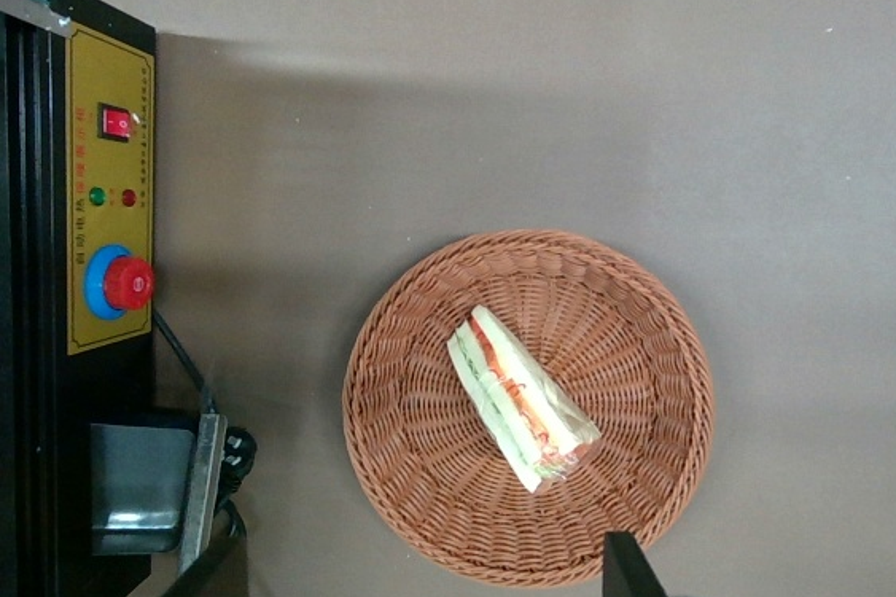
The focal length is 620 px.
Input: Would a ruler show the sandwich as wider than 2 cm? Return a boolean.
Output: True
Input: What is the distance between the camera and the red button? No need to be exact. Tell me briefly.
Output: Depth: 47 cm.
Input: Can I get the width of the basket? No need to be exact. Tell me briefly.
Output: Maybe 29 cm.
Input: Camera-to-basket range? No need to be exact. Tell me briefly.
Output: Estimated at 53 cm.
